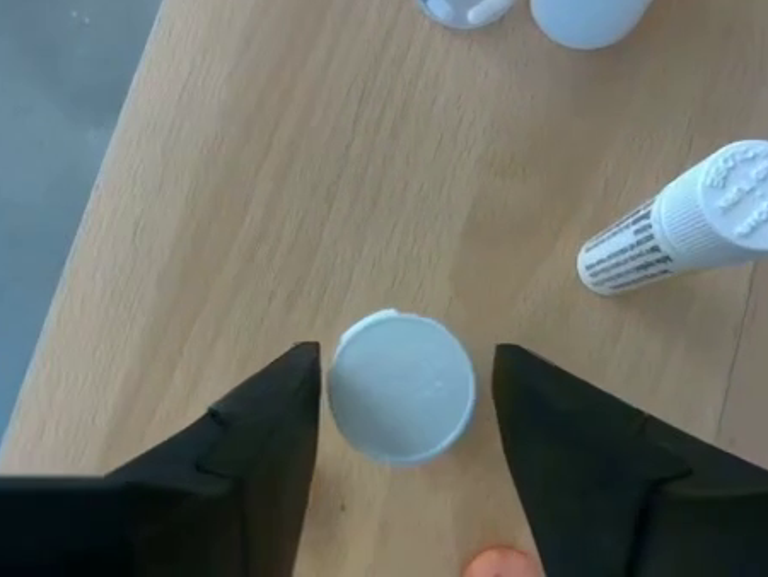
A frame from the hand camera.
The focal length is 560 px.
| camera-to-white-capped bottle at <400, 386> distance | 9.5 centimeters. |
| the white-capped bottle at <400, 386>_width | 2.6 centimeters. |
